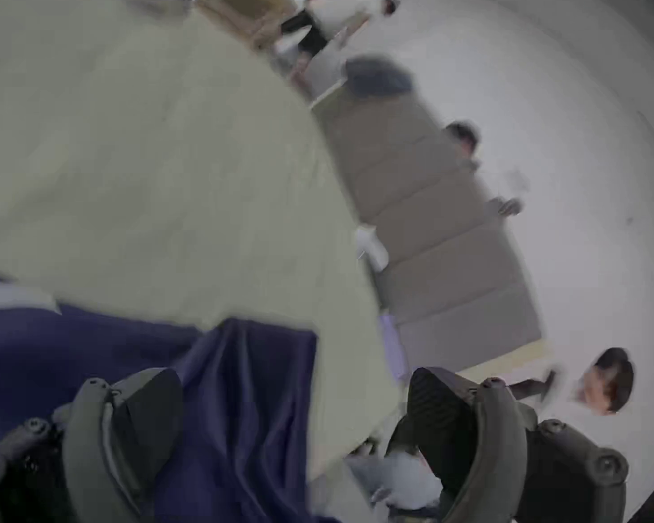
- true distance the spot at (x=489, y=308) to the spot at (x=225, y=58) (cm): 86.7
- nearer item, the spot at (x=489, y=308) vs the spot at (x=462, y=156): spot at (x=489, y=308)
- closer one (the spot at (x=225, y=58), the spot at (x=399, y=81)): spot at (x=225, y=58)
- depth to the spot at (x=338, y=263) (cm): 47.8
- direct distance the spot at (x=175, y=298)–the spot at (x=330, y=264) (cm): 29.5
